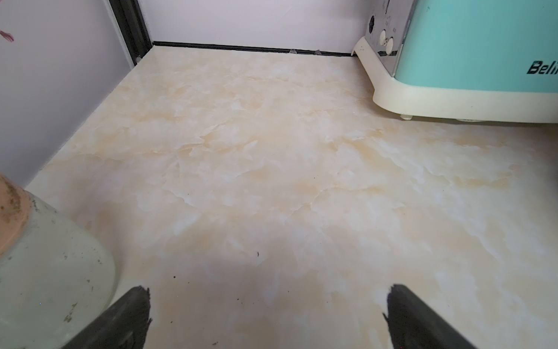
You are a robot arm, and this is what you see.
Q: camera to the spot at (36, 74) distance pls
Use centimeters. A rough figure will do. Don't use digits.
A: Twenty-six centimetres
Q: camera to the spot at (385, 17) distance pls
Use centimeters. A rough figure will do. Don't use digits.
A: Twenty-eight centimetres
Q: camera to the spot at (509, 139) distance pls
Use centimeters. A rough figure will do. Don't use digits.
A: Twenty-six centimetres
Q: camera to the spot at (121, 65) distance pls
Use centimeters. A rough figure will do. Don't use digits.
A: Thirty-seven centimetres
